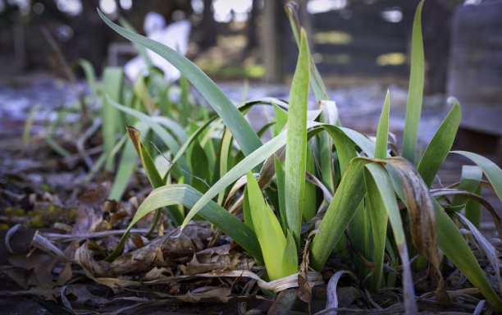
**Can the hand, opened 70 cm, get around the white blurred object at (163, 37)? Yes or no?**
Yes.

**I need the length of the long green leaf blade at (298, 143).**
About 21.1 cm.

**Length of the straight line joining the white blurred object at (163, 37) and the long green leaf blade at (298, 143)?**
About 326.5 cm.

